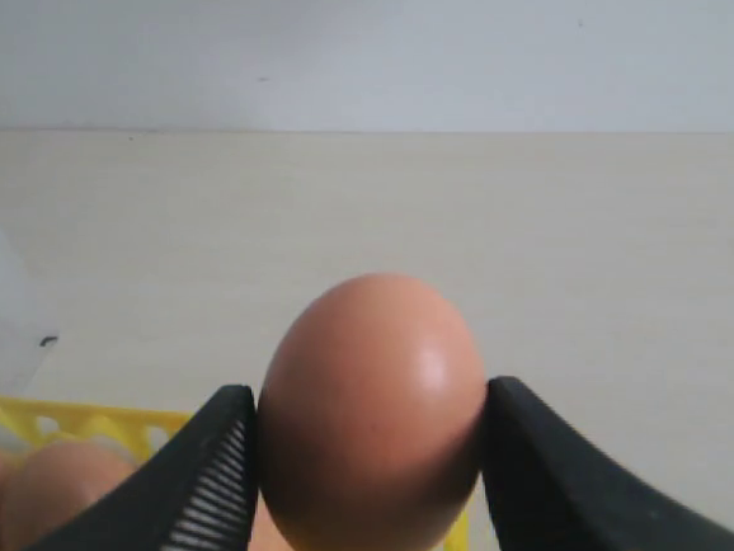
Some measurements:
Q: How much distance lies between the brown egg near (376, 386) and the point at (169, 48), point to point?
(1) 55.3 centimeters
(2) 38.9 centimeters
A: (2)
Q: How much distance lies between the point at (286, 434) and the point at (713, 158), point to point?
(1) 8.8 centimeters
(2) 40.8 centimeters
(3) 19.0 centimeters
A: (2)
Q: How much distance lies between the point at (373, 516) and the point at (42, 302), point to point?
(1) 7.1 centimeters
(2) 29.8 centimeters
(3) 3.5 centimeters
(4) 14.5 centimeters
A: (2)
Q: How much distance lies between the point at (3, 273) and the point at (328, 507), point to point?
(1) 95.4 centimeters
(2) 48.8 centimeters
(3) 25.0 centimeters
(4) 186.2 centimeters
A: (3)
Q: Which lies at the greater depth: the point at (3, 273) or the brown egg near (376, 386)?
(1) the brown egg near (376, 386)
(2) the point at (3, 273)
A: (2)
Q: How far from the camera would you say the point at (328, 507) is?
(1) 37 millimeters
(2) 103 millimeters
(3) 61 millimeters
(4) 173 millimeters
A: (2)
